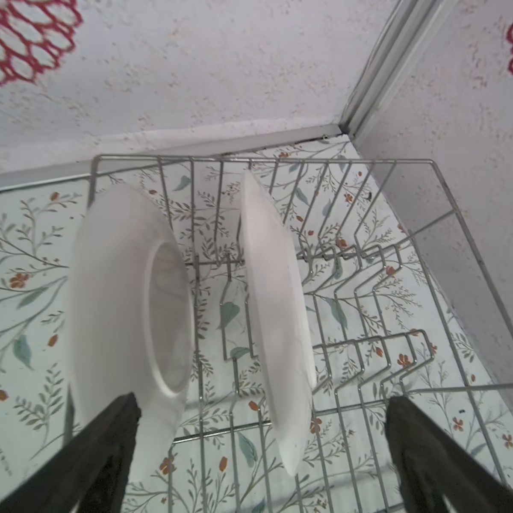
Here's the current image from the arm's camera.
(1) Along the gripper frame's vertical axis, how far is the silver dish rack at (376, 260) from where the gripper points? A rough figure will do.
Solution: 0.10m down.
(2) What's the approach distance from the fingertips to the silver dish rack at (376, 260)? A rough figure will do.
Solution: 0.27m forward.
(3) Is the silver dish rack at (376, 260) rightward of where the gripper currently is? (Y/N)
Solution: Y
